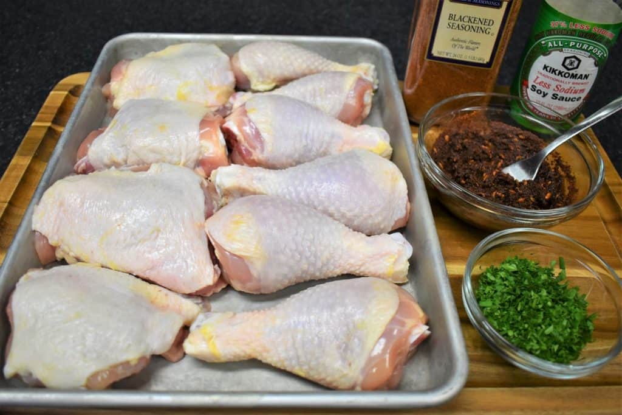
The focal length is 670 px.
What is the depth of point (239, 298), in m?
0.398
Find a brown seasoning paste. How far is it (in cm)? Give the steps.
Pixel: (497, 151)
Opposite edges: (439, 136), (574, 195)
Size in pixels = √((574 - 439)² + (195 - 136)²) = 147 px
Actual size ≈ 9.8 cm
Distance = focal length × actual size / size in pixels = 670 × 9.8 / 147 = 44.7 cm
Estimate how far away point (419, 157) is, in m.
0.435
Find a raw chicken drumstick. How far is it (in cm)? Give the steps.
Pixel: (321, 334)
Opposite edges: (185, 339), (426, 330)
Size in pixels = √((426 - 185)² + (339 - 330)²) = 241 px
Actual size ≈ 12.9 cm
Distance = focal length × actual size / size in pixels = 670 × 12.9 / 241 = 35.9 cm
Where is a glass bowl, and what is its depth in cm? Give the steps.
Pixel: (512, 117)
Opposite edges: (418, 139), (598, 189)
Size in pixels = √((598 - 418)² + (189 - 139)²) = 187 px
Actual size ≈ 12.3 cm
Distance = focal length × actual size / size in pixels = 670 × 12.3 / 187 = 44.1 cm
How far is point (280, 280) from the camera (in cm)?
38.4
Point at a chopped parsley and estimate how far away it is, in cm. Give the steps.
Pixel: (536, 308)
Opposite edges: (484, 271), (585, 344)
Size in pixels = √((585 - 484)² + (344 - 271)²) = 125 px
Actual size ≈ 6.9 cm
Distance = focal length × actual size / size in pixels = 670 × 6.9 / 125 = 37.0 cm
